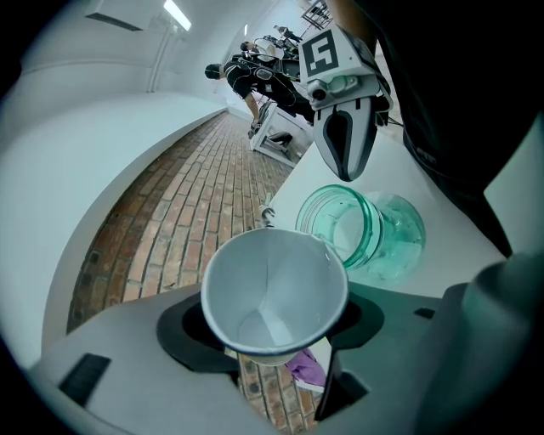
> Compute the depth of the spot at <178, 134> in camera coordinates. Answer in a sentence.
The spot at <178, 134> has a depth from the camera of 75.6 cm.
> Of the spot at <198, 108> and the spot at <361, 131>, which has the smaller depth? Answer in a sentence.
Checking the spot at <198, 108> against the spot at <361, 131>, the one with less depth is the spot at <361, 131>.
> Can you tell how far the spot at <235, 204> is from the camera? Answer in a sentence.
The range from the camera to the spot at <235, 204> is 70.9 cm.
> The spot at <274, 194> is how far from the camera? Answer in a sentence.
In camera coordinates, the spot at <274, 194> has a depth of 100.0 cm.
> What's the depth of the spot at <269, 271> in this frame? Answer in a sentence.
Along the camera's viewing axis, the spot at <269, 271> is 10.3 cm out.
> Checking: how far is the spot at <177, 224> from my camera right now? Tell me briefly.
The camera depth at the spot at <177, 224> is 45.7 cm.
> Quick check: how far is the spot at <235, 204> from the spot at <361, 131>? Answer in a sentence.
distance from the spot at <235, 204> to the spot at <361, 131> is roughly 67.8 cm
